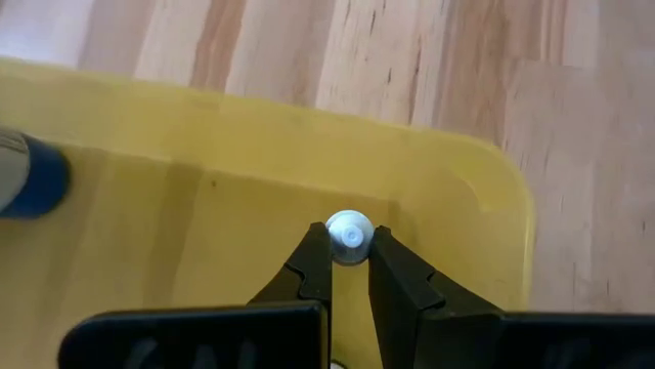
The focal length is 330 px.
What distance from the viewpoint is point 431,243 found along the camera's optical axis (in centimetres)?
14.7

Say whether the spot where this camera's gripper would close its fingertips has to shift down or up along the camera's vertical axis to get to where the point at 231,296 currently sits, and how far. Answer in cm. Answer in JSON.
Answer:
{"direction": "down", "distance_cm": 2.7}

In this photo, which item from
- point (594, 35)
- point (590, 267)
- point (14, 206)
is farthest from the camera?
point (594, 35)

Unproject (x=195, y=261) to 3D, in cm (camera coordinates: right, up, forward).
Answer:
(-5.8, -3.2, 14.2)

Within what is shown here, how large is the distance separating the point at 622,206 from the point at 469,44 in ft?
0.342

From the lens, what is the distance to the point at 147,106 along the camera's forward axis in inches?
6.08

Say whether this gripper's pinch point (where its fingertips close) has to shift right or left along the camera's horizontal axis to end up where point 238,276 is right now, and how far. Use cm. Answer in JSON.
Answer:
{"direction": "left", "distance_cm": 4.9}

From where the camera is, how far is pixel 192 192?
0.147 metres

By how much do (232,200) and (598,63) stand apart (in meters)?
0.191

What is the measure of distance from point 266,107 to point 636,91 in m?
0.181

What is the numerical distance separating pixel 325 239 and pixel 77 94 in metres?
0.145

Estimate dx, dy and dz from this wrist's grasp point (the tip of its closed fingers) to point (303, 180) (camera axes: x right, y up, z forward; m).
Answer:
(-0.022, 0.022, 0.040)

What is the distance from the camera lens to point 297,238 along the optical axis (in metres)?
0.145

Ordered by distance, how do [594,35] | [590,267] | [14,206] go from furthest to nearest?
[594,35] > [590,267] > [14,206]

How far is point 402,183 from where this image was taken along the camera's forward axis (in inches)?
5.95

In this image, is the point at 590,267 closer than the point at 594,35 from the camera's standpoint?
Yes

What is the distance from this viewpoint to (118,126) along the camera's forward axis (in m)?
0.152

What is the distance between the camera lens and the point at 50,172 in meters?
0.134

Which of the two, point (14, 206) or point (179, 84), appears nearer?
point (14, 206)

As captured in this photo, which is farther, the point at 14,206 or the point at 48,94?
the point at 48,94

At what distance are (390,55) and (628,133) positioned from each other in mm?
121

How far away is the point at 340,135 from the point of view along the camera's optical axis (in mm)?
154

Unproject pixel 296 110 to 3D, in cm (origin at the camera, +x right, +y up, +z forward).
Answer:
(-1.6, 3.6, 15.6)

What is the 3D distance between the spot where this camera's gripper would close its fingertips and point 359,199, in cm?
4.2

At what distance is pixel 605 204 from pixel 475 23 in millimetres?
107

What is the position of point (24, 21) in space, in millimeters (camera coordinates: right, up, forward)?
(-149, 81, 160)

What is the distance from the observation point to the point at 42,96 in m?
0.153
